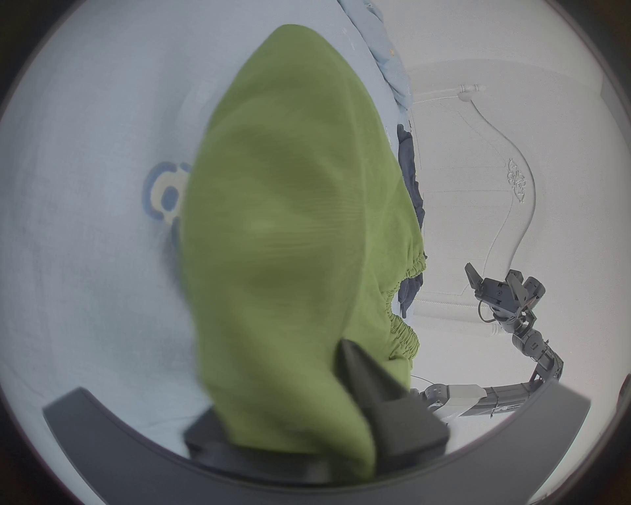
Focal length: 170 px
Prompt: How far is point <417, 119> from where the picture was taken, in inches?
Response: 30.8 in or so.

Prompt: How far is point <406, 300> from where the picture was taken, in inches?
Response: 19.2 in or so.

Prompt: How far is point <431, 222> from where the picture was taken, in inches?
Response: 28.8 in or so.

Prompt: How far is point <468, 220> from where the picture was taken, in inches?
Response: 24.5 in or so.

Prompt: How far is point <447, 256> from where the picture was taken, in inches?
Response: 26.5 in or so.

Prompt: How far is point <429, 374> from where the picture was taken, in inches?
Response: 24.5 in or so.

